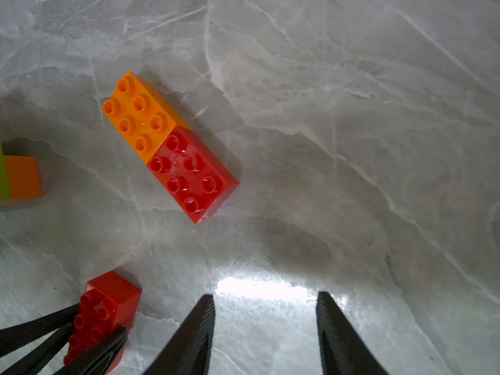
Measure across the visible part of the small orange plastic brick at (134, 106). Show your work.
Physical size ≈ 4.5 cm
Edge pixels: (116, 85), (163, 140)
Apparent size = sqrt((163 - 116)^2 + (140 - 85)^2) = 72 px
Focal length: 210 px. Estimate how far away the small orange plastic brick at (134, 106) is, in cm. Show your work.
Distance from the camera = focal length * physical size / apparent size = 210 * 4.5 / 72 = 13.1 cm
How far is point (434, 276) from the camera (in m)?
0.12
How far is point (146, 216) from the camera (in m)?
0.16
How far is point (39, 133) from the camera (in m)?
0.18
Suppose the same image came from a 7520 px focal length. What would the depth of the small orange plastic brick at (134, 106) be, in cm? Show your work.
Distance from the camera = focal length * physical size / apparent size = 7520 * 4.5 / 72 = 470.0 cm
